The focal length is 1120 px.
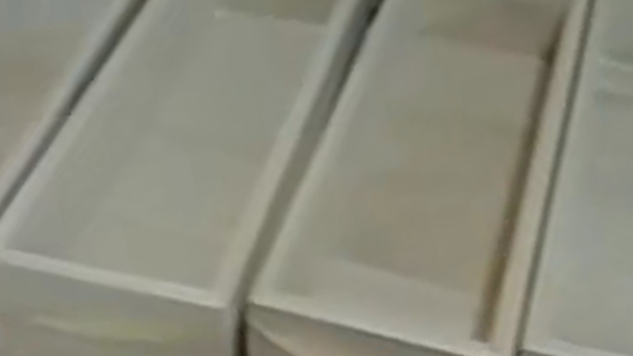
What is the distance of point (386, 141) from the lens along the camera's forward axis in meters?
0.57

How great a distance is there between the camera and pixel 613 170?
53.7 cm

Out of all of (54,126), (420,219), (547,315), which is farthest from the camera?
(420,219)

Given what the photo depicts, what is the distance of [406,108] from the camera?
58.6 cm

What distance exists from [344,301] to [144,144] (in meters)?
0.15

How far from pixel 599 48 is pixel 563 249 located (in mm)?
202

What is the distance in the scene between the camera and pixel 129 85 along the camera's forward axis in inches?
22.89

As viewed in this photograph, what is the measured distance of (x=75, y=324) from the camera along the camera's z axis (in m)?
0.46

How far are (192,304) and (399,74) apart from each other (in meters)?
0.21

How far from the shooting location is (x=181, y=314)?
1.433ft

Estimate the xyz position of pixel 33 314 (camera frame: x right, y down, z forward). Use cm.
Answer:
(-11.4, 5.5, 45.4)

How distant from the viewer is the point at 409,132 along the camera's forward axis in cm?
58.3

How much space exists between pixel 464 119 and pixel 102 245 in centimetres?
20.0

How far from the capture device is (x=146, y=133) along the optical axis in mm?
587

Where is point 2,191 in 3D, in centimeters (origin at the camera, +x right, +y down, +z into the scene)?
(-13.1, 0.6, 46.7)

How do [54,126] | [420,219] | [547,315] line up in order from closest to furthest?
[547,315] < [54,126] < [420,219]

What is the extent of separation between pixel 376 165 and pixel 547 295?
145 mm

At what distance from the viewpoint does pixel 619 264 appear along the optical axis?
497 millimetres

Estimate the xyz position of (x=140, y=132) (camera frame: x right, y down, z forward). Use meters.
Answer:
(-0.092, -0.024, 0.585)

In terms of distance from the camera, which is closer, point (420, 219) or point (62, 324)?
point (62, 324)

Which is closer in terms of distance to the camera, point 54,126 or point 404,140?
point 54,126

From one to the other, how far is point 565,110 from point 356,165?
10.5 centimetres
